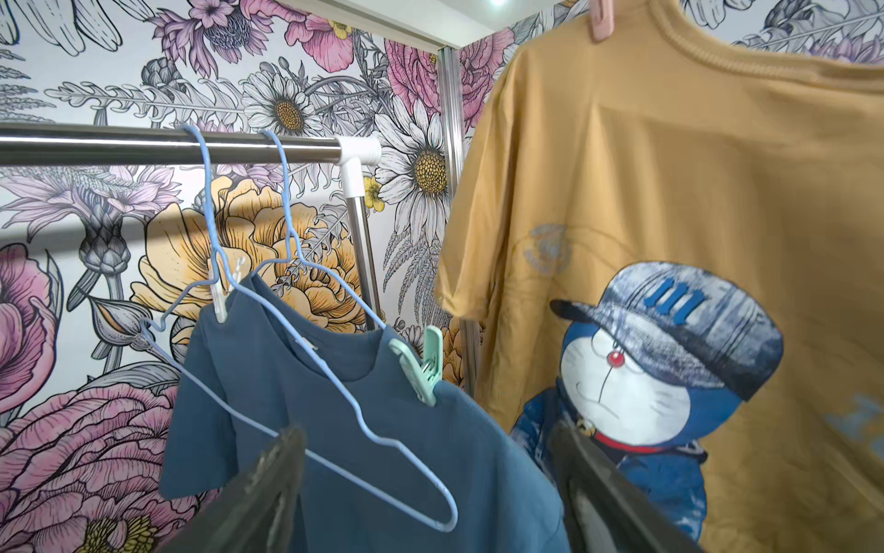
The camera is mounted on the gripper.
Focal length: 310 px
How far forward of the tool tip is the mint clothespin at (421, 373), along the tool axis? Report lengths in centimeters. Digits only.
9.5
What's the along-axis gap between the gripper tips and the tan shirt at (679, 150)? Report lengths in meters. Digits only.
0.219
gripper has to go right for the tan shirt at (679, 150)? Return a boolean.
true
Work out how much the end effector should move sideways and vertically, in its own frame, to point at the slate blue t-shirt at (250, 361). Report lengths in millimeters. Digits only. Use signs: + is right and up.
-202, -155
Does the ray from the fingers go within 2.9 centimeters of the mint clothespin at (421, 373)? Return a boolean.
false
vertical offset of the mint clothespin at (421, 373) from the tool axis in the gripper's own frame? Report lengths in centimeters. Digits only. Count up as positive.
-6.6
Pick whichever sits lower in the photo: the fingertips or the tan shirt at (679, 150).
the fingertips
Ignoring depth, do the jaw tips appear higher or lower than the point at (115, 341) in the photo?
lower
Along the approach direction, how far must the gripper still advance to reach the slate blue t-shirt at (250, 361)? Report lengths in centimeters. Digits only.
20.1
